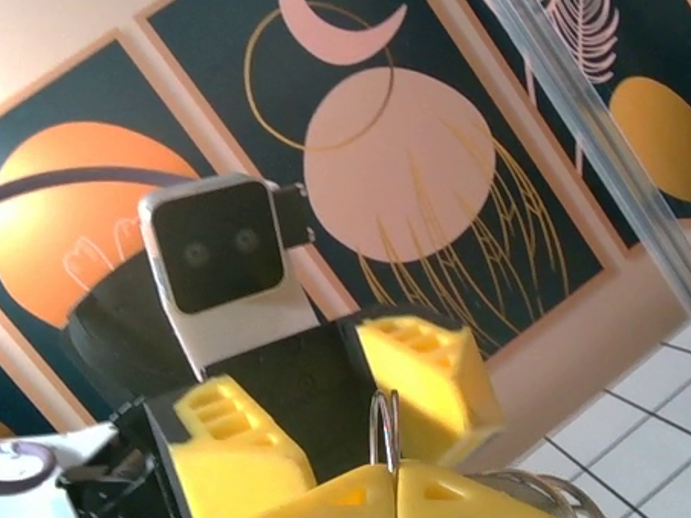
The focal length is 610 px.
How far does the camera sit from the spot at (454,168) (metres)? ~0.799 metres
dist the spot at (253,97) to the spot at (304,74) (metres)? ~0.072 metres
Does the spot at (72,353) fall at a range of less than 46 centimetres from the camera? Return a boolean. true
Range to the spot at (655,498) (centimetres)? ~55.2 centimetres
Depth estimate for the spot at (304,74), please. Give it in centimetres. ~77.3 centimetres
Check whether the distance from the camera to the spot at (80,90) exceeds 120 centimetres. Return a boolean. false
